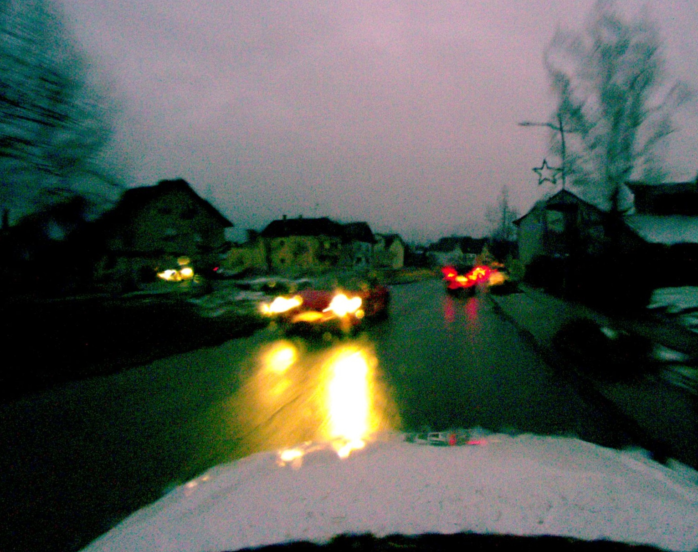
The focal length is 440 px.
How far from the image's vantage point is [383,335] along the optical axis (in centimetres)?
970

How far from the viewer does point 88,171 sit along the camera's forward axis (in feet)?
36.8

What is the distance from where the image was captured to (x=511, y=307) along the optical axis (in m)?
14.9

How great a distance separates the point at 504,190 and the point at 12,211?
21688mm

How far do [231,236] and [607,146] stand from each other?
35866 mm

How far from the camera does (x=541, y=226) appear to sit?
50.0m

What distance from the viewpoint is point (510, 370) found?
6.22 m

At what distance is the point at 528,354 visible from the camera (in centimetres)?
717

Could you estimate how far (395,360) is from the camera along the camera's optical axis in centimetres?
723

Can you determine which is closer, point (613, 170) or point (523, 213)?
point (613, 170)

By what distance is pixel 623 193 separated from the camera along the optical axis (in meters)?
6.63

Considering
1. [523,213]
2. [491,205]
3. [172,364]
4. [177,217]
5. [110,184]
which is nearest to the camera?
[172,364]

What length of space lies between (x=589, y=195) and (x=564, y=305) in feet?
27.8

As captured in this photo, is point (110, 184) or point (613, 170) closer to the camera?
point (613, 170)

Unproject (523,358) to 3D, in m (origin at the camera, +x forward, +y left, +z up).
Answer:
(6.86, -2.88, -1.34)

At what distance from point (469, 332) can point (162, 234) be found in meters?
50.4

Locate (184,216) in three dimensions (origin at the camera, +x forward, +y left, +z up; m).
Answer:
(55.64, 18.28, 6.88)

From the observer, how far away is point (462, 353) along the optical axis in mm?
7352

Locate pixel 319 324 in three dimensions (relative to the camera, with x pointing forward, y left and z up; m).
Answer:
(10.70, 0.59, -1.12)

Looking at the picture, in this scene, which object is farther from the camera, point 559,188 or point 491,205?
point 491,205

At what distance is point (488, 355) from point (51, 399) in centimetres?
605

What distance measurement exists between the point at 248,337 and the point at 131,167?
5.39m

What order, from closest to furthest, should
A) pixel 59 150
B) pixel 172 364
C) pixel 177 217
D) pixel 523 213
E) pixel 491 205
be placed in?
pixel 172 364 → pixel 59 150 → pixel 491 205 → pixel 523 213 → pixel 177 217
